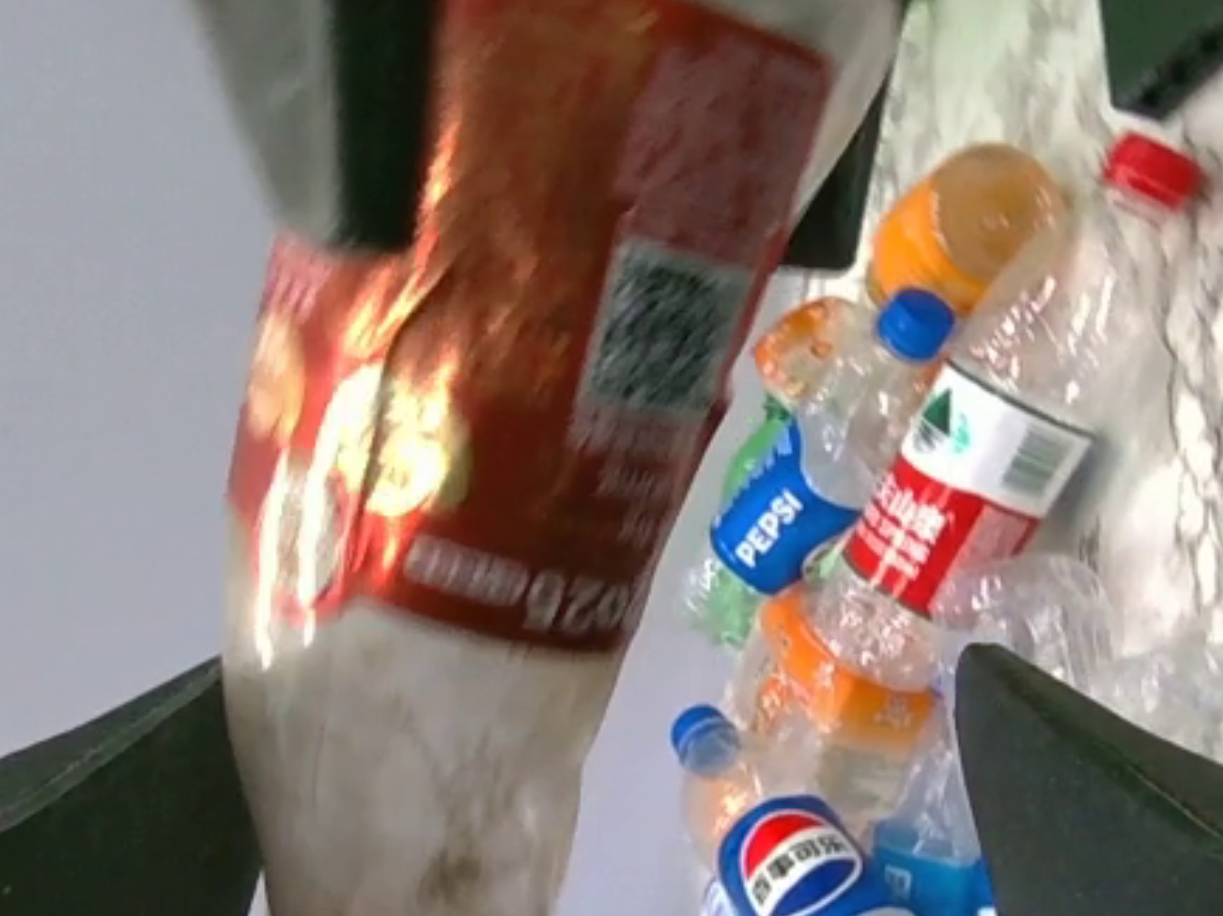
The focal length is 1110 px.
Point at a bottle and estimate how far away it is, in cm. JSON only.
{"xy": [480, 404], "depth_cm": 9.0}
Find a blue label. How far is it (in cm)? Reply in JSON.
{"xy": [773, 522], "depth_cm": 53.3}
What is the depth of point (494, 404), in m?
0.090
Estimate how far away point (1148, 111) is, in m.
0.419
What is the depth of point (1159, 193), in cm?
39.0
